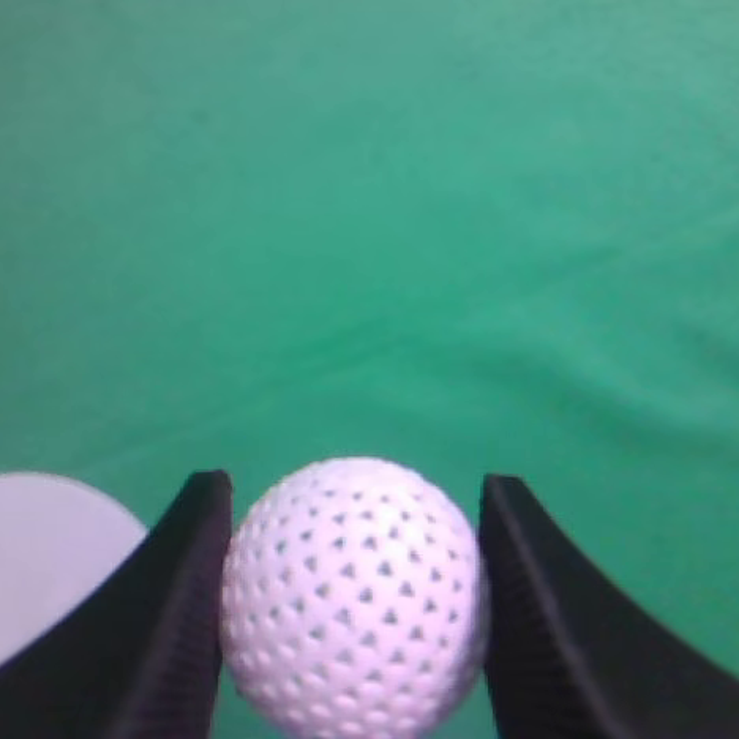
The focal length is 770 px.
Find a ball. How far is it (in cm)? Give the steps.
Pixel: (356, 585)
Endpoints: (223, 598), (487, 598)
Apparent size = 487 - 223 = 264 px
True size ≈ 3.4 cm
Distance = focal length * true size / apparent size = 770 * 3.4 / 264 = 9.9 cm
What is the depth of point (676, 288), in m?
0.269
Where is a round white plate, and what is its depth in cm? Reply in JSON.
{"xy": [2, 556], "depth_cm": 30.1}
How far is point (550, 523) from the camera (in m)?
0.101
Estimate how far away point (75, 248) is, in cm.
30.3
